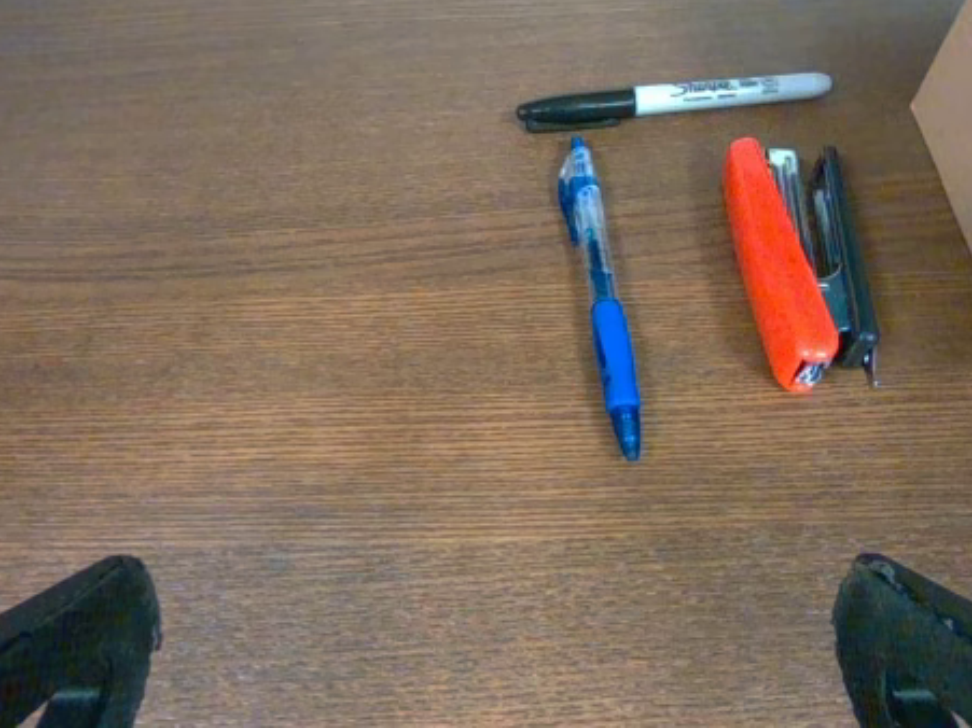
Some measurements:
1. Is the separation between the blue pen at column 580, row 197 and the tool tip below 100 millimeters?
No
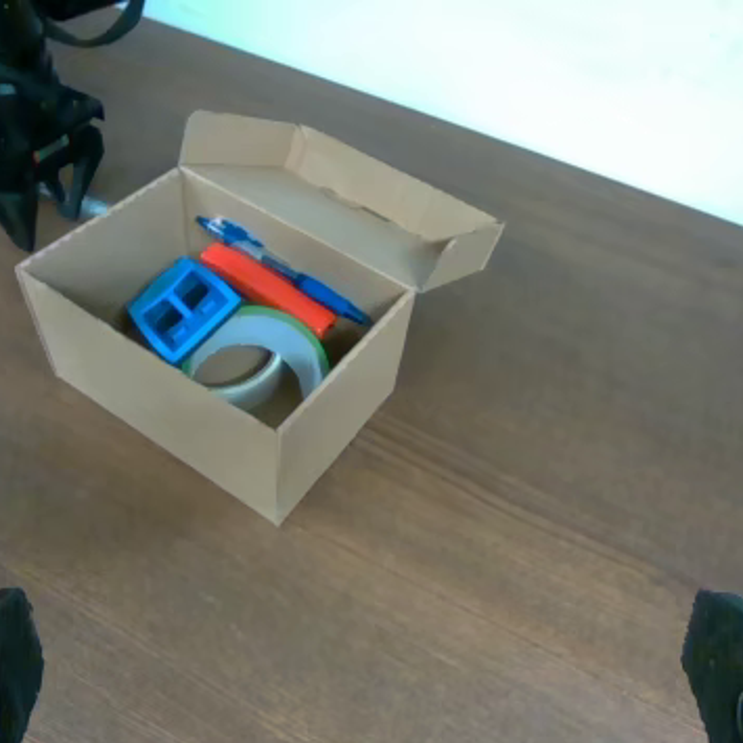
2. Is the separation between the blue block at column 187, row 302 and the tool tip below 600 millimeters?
Yes
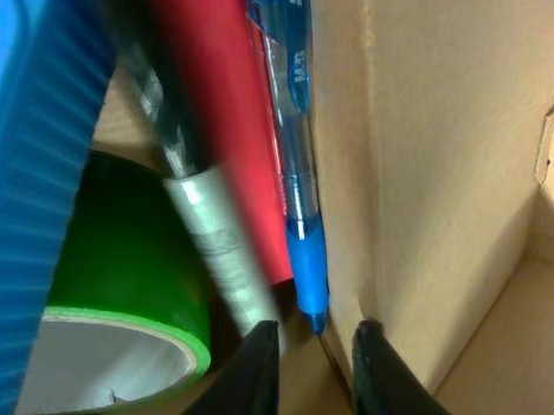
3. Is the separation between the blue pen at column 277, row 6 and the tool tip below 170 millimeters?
Yes
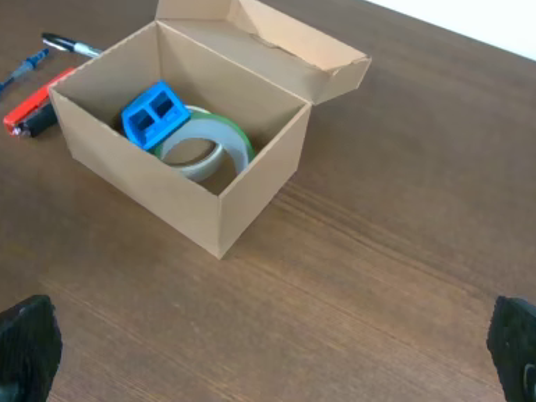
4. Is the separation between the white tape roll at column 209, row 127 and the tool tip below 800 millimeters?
Yes
